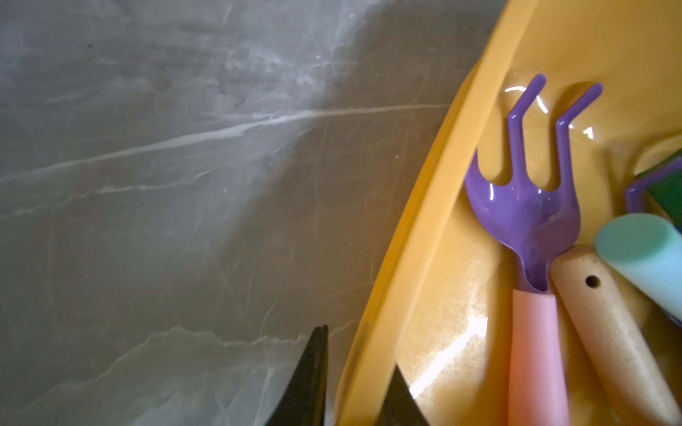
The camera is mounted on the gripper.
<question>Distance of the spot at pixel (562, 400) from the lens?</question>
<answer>Depth: 4.6 inches.</answer>
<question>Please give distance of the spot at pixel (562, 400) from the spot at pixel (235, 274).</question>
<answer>It's about 6.8 inches.</answer>
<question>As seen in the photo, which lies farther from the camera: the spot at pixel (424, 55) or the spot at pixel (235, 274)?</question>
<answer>The spot at pixel (424, 55) is the farther one.</answer>
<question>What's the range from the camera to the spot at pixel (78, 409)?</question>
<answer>Somewhere near 4.3 inches.</answer>
